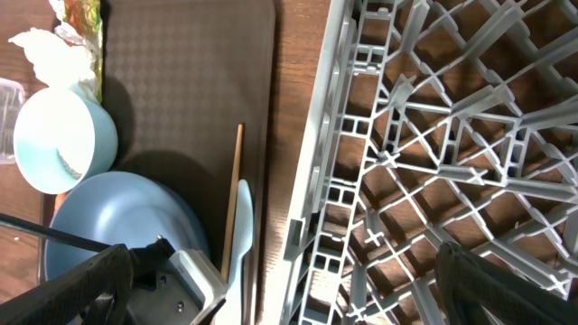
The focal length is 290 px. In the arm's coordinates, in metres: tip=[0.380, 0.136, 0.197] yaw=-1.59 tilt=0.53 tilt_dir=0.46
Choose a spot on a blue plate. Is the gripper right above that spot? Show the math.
Blue plate: pixel (119, 208)
Where the gripper would land: (338, 205)
Error right in the picture: about -0.255 m
Error up in the picture: about -0.015 m
Picture right, in the arm's axes = (cos(yaw), sin(yaw)) = (cos(-1.59), sin(-1.59)) = (-0.019, -1.000)
Picture up, in the arm's axes = (-sin(yaw), cos(yaw)) = (1.000, -0.019)
Move = error right * picture right + error up * picture up = -0.255 * (-0.019, -1.000) + (-0.015) * (1.000, -0.019) = (-0.010, 0.255) m
New position = tip + move = (0.380, 0.136) + (-0.010, 0.255) = (0.370, 0.391) m
Distance to move = sqrt((-0.010)^2 + 0.255^2) = 0.255 m
Lined up (within 0.02 m)? 0.255 >= 0.02, so no
